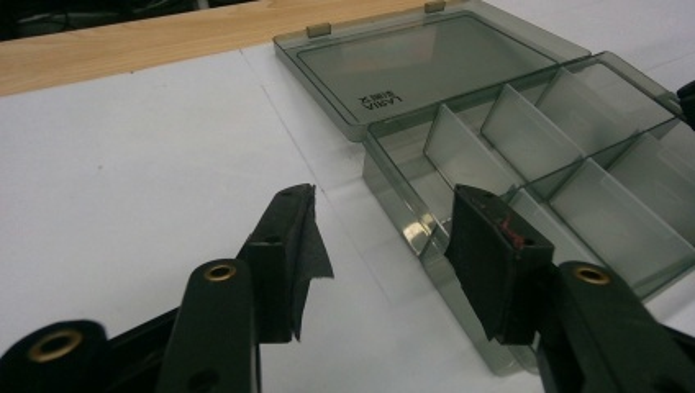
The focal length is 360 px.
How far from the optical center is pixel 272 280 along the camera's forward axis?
7.4 centimetres

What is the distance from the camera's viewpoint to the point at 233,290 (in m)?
0.064

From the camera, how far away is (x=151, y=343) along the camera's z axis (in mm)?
63

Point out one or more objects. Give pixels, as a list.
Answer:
- clear compartment box [525, 140]
